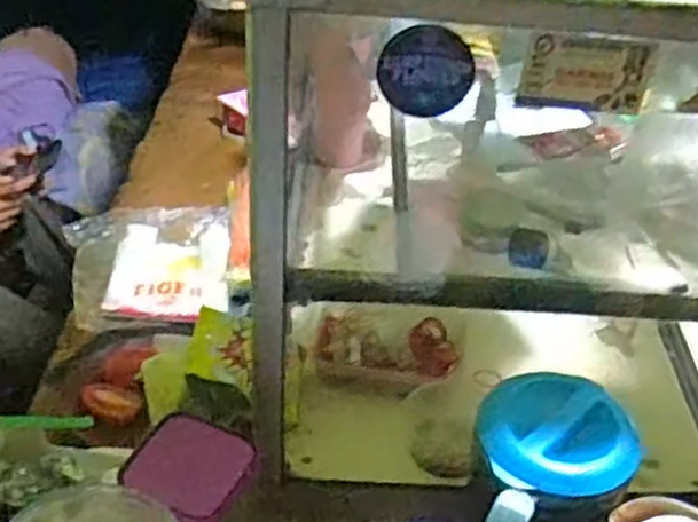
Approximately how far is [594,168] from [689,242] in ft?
0.341

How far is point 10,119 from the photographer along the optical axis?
79.50 inches

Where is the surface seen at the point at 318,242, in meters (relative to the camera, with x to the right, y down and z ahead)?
(-0.039, -0.024, 1.162)

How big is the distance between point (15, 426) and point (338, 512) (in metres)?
0.315

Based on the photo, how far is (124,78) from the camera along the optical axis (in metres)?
2.172

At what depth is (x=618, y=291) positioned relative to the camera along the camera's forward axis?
727 mm

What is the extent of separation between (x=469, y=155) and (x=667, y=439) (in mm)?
389

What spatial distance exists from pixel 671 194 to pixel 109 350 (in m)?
0.629

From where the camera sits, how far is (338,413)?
0.921 metres

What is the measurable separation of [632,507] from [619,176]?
28.0 cm

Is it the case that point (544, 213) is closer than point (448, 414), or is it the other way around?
point (544, 213)

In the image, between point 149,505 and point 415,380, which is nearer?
point 149,505

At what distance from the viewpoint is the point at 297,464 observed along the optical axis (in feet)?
2.871

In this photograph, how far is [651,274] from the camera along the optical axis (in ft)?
2.434

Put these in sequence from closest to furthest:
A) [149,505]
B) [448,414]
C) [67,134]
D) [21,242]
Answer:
1. [149,505]
2. [448,414]
3. [21,242]
4. [67,134]

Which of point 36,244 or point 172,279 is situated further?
point 36,244

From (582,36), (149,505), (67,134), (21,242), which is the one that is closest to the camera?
(582,36)

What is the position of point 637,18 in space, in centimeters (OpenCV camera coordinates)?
(18.9, -15.8, 58.1)

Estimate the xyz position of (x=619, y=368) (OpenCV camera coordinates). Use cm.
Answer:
(31.7, 12.6, 102.9)

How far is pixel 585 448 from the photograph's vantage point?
667mm

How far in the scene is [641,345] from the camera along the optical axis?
105.9 cm

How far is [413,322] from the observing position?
1.023m

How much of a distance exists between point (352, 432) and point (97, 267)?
16.59 inches
